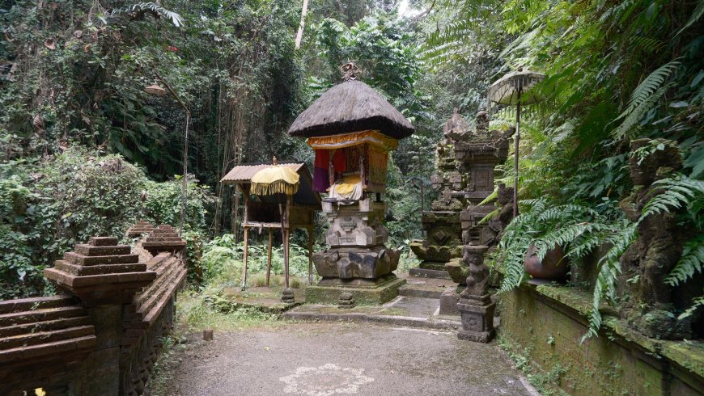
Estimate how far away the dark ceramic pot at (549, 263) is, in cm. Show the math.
Endpoints: (523, 262), (567, 262)
Physical span ≈ 36.8 cm
Span in pixels = 567 − 523 = 44 px
Focal length ≈ 410 px
Depth = focal length × physical span / span in pixels = 410 × 36.8 / 44 = 342.9 cm
